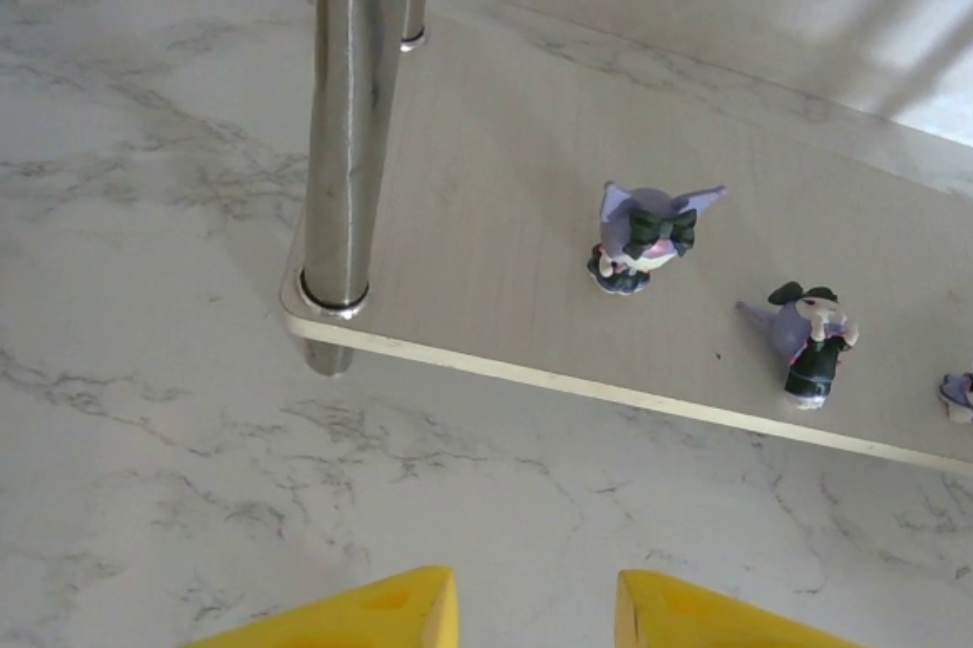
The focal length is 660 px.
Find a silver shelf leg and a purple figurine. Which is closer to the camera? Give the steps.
Silver shelf leg: pixel (355, 62), depth ≈ 16.2 cm
Purple figurine: pixel (809, 330), depth ≈ 30.3 cm
Depths: 16.2 < 30.3
Closer: silver shelf leg
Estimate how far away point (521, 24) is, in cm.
46.5
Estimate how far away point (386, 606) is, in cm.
7.8
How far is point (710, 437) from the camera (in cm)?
38.0
